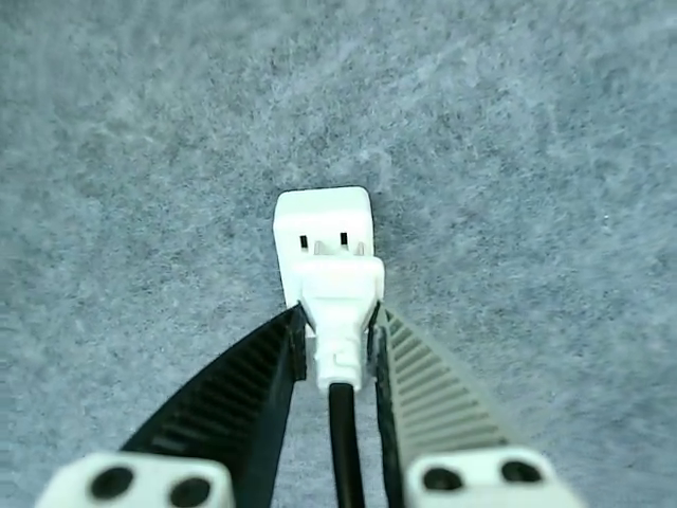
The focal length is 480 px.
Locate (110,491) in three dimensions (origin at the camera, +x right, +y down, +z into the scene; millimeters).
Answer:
(-34, 35, 72)

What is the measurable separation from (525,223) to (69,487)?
0.143m

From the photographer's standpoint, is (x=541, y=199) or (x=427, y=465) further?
(x=541, y=199)

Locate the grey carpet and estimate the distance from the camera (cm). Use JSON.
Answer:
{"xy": [550, 159], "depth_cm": 14.9}

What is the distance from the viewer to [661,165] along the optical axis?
0.495 feet

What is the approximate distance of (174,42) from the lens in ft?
0.442

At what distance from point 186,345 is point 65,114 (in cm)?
9.2

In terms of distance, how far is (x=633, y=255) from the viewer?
0.547ft

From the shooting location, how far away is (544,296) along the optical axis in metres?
0.175

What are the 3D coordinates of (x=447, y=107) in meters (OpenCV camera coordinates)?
(0.032, -0.044, 0.142)

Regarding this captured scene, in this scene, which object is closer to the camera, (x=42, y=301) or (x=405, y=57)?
(x=405, y=57)

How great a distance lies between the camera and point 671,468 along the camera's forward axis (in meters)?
0.222

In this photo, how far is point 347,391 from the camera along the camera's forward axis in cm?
11.6

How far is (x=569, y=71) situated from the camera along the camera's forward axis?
13.7 cm

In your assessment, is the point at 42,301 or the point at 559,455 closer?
the point at 42,301

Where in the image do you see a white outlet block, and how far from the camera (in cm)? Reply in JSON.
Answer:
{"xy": [321, 220], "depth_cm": 13.9}

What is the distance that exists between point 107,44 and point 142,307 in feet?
0.299

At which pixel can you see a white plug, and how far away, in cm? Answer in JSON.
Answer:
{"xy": [335, 307], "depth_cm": 12.8}

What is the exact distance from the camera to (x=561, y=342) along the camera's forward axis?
185 mm

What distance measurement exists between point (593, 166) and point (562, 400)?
103 millimetres
